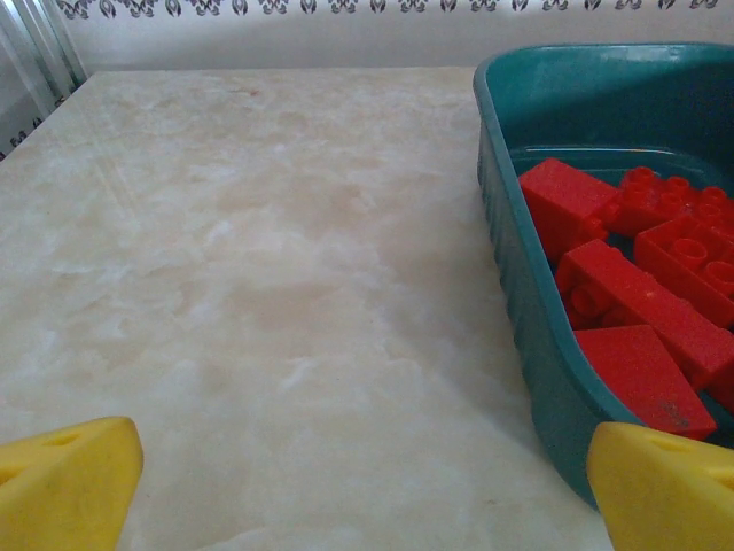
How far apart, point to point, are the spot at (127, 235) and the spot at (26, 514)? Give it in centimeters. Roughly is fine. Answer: approximately 21 centimeters
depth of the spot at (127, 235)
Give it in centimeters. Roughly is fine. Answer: approximately 25 centimeters
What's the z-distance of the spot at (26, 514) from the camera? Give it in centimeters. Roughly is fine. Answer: approximately 6 centimeters
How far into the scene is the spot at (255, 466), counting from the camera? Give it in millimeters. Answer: approximately 161 millimeters
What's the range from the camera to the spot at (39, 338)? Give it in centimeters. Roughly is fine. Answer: approximately 20 centimeters
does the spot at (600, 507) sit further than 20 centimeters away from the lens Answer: no
